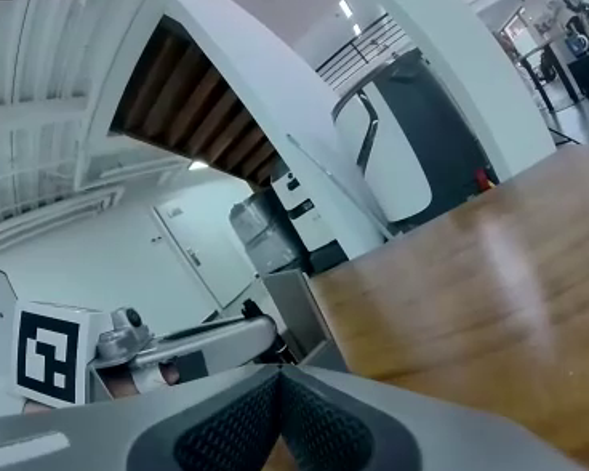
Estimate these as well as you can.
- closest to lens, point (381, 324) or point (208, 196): Point (381, 324).
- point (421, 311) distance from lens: 0.29m.
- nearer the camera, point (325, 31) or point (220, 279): Point (220, 279).
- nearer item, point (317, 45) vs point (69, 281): Point (69, 281).
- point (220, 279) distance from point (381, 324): 3.60m.
